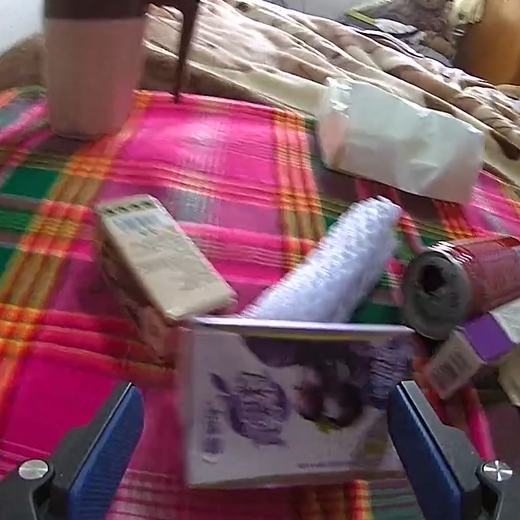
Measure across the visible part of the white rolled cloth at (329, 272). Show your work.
Physical size ≈ 3.3 cm
Edges: (311, 253), (359, 303)
Size in pixels = sqrt((359 - 311)^2 + (303 - 253)^2) = 69 px
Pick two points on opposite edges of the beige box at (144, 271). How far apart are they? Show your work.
Physical size ≈ 3.9 cm
Edges: (117, 294), (188, 236)
Size in pixels = sqrt((188 - 117)^2 + (294 - 236)^2) = 92 px
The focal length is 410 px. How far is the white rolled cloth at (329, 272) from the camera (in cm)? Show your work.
Depth = focal length * physical size / size in pixels = 410 * 3.3 / 69 = 19.6 cm
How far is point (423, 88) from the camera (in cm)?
83.6
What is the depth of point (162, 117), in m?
0.315
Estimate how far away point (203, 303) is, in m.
0.149
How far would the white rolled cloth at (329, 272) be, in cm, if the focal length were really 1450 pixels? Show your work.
Depth = focal length * physical size / size in pixels = 1450 * 3.3 / 69 = 69.3 cm
